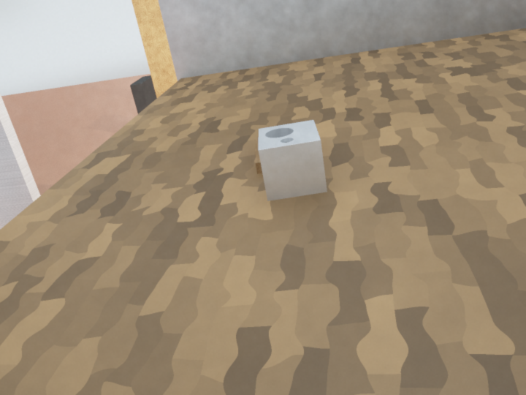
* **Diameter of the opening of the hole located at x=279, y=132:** 1.4 inches
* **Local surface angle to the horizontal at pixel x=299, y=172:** 90°
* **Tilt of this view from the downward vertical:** 65°
